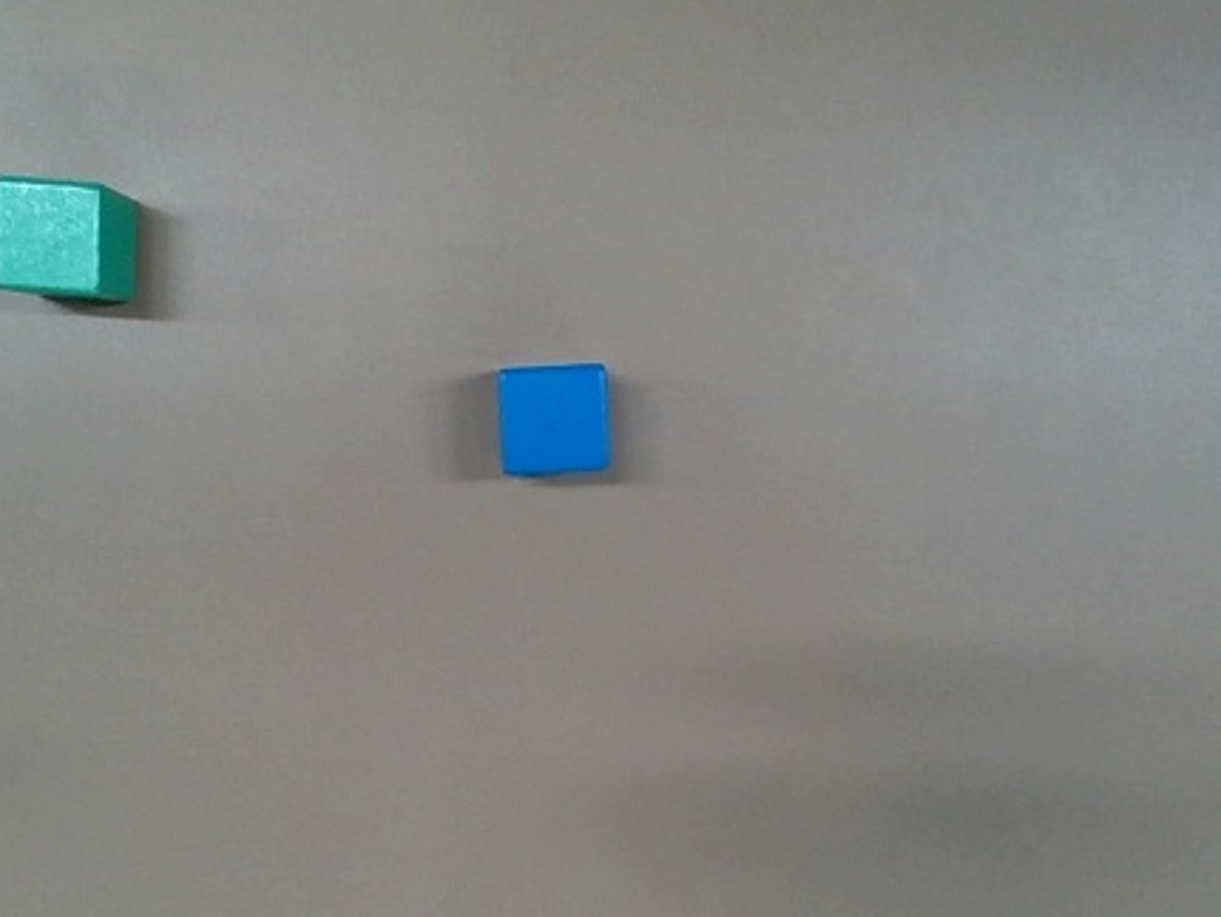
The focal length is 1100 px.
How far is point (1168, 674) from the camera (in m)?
0.59
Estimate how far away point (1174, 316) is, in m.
0.56
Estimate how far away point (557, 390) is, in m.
0.51
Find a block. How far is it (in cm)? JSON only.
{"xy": [63, 237], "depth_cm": 48.9}
